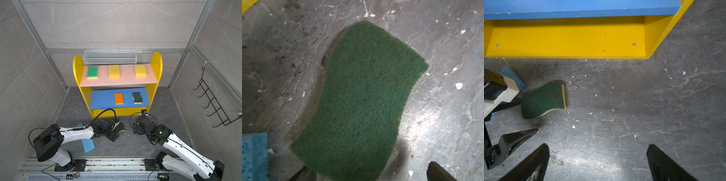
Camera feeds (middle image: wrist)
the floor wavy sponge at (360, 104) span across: 8.5 centimeters.
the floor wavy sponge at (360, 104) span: 13.7 centimeters.
